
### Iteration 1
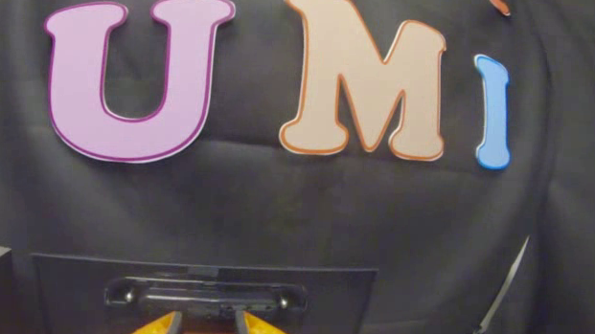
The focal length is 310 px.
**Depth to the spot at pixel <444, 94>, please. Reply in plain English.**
Approximately 0.521 m.

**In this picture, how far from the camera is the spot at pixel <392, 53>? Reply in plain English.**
Maybe 0.477 m.

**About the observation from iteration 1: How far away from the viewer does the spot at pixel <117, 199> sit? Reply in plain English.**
Maybe 0.375 m.

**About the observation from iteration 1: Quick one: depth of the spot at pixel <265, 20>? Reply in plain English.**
Its depth is about 0.413 m.


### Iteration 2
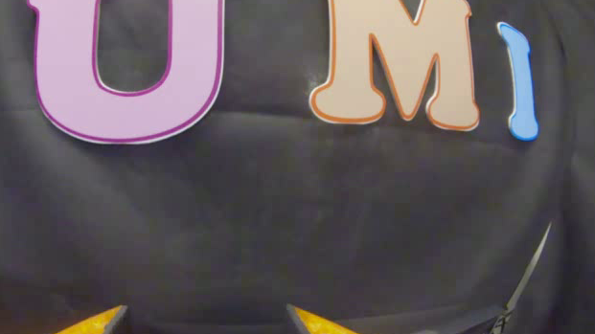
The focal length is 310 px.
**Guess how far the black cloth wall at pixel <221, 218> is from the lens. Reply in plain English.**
Maybe 0.359 m.

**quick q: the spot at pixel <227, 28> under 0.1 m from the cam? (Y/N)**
N

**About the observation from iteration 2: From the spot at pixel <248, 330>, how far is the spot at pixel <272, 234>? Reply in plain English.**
roughly 0.182 m

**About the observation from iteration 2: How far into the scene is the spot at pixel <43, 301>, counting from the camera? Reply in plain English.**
0.313 m.

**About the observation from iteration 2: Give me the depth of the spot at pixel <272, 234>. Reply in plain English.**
Its depth is about 0.381 m.

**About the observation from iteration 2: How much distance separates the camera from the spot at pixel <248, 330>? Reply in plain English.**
It's 0.399 m away.

